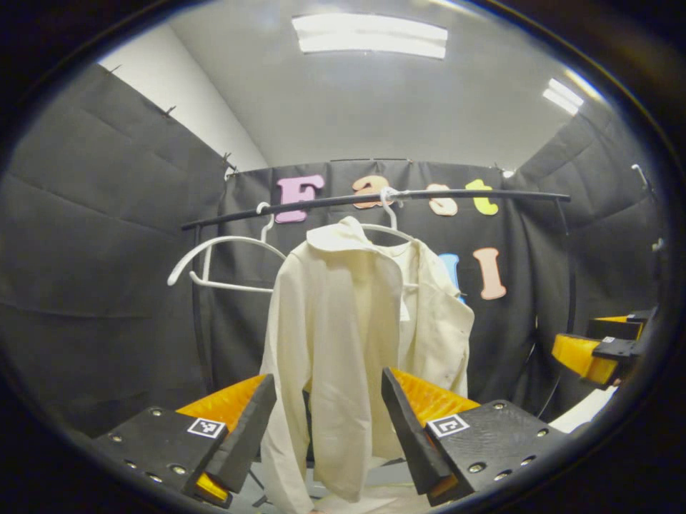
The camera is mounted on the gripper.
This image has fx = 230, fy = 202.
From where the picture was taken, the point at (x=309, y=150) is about 2257 millimetres away.
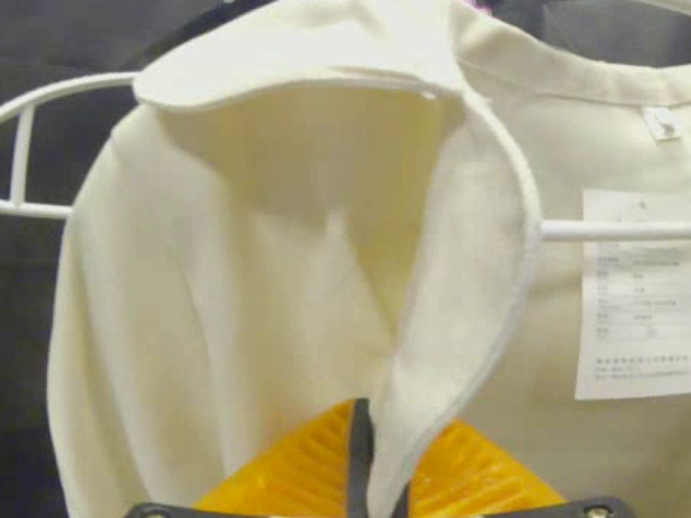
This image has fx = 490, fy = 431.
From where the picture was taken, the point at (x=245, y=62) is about 114 millimetres away.
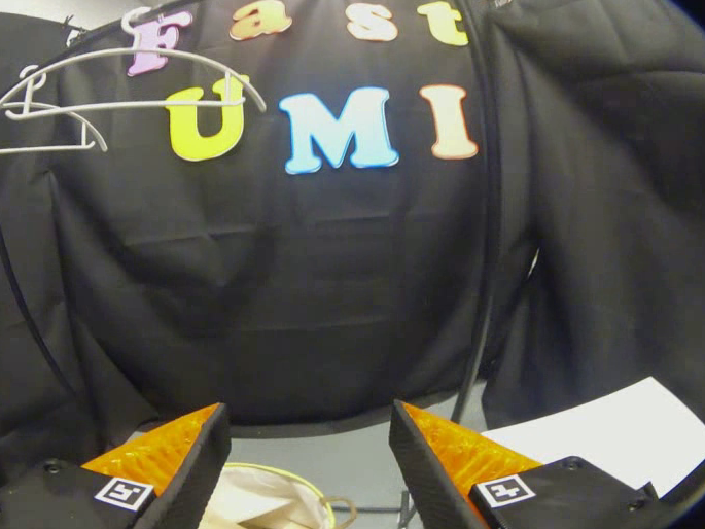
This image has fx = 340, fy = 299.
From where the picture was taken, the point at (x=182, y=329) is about 972 millimetres away.
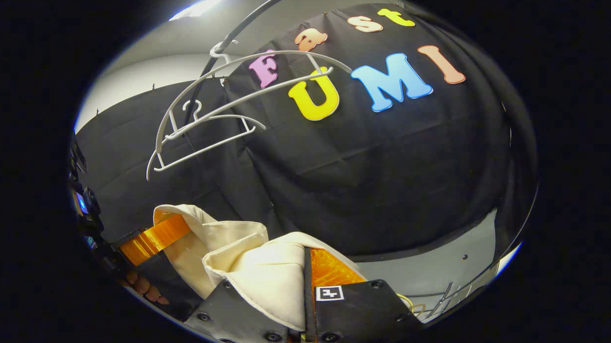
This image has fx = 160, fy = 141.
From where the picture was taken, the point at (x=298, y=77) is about 796 millimetres away.
